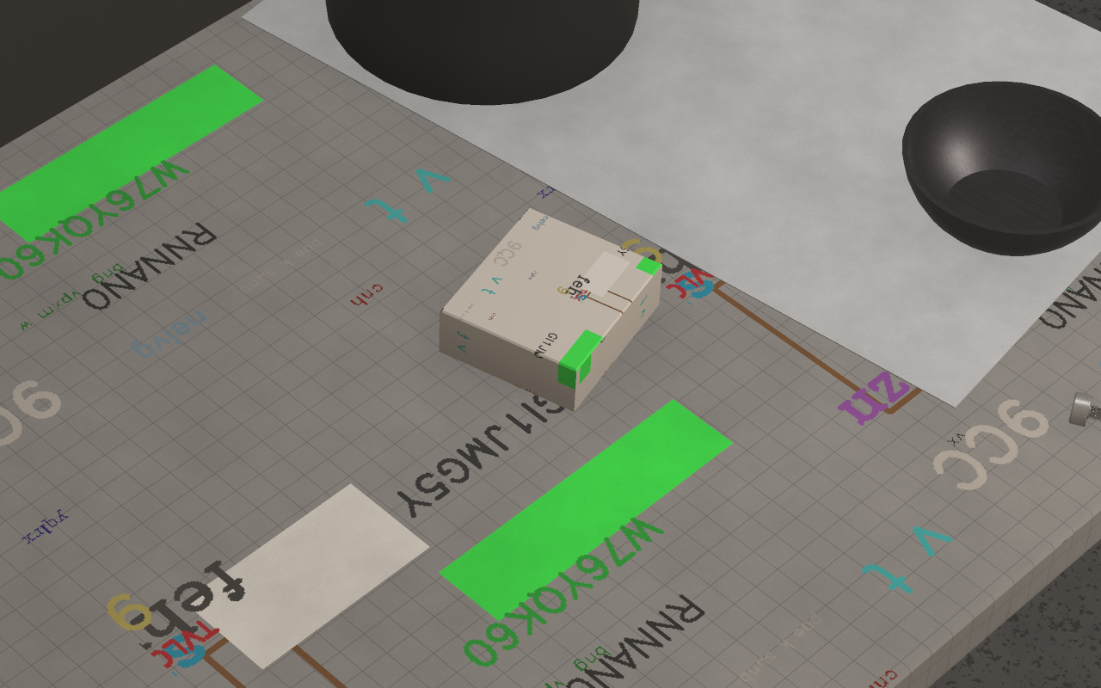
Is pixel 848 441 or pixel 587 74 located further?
pixel 587 74

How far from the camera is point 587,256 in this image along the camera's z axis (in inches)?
57.90

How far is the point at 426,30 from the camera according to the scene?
1.553 m

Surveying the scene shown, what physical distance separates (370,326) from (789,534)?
229 millimetres

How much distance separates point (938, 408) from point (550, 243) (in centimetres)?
19.8

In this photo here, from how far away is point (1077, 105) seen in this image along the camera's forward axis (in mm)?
1539

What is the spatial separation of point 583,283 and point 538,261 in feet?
0.084

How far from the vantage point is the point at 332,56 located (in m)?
1.606

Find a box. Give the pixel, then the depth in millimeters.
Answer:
(550,309), 1446 millimeters

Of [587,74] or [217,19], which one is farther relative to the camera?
[217,19]

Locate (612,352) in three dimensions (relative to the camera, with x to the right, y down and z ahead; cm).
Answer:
(2.9, 0.4, 145.5)

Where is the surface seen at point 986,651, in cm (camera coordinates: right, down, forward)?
(34.0, 24.0, 243.0)

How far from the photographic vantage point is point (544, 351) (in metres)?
1.427

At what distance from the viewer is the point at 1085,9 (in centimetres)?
297.6

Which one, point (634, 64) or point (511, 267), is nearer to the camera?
point (511, 267)

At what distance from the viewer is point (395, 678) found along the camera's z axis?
132.9 cm

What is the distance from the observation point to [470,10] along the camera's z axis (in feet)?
5.043

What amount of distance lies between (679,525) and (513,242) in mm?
171
